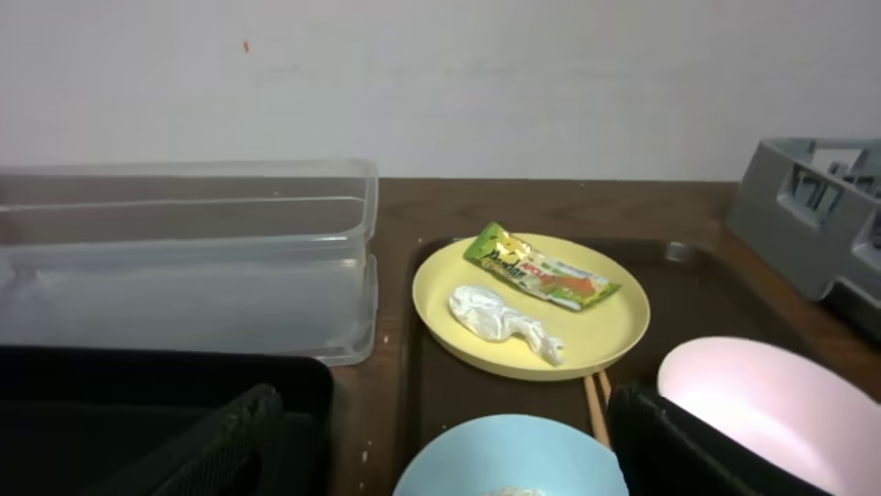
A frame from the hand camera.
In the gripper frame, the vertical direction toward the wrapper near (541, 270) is down.
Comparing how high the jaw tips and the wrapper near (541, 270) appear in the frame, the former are lower.
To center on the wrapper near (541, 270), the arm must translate right.
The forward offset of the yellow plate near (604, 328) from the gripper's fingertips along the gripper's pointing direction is 217 mm.
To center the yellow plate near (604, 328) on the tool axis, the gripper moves 127 mm right and 138 mm down.
